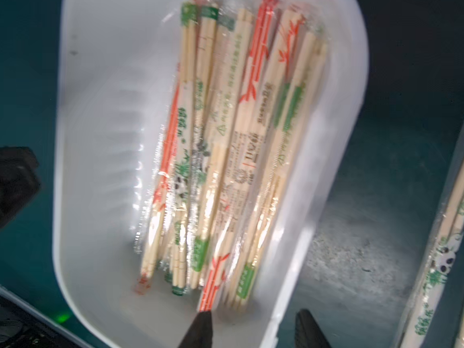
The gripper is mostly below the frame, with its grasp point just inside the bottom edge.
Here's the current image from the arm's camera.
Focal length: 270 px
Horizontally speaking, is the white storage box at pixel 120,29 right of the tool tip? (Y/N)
N
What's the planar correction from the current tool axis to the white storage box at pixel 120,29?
To center the white storage box at pixel 120,29 on the tool axis, the gripper moves 3.3 in to the left and 3.6 in up.
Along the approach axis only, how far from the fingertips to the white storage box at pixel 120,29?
The along-axis distance from the fingertips to the white storage box at pixel 120,29 works out to 5.3 in.
